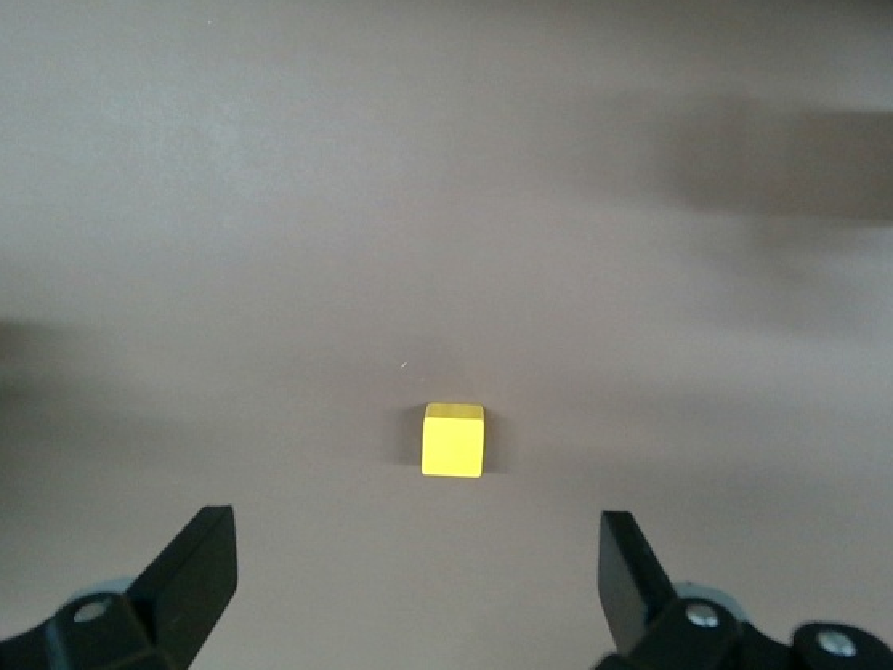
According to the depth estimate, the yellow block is 0.506 meters from the camera.
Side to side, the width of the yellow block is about 0.048 meters.
